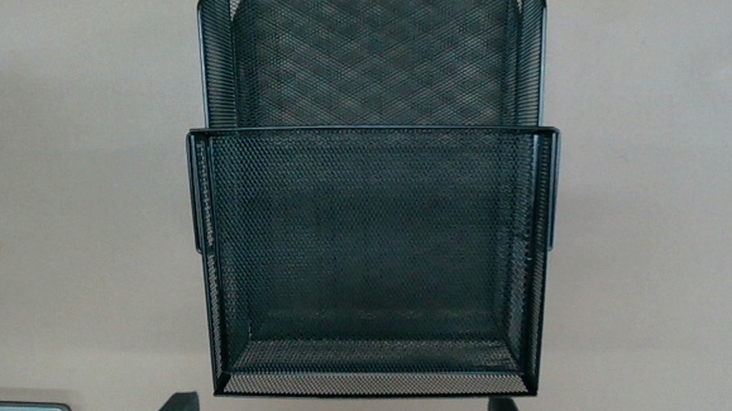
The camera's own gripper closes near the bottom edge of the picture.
(1) Tell me how much farther the gripper must advance to line up with the basket seen at <372, 159>. Measure in inches. Digits only.
Solution: 13.0
(2) in gripper-cam coordinates, is the basket seen at <372, 159> an up move or a down move?
Solution: up
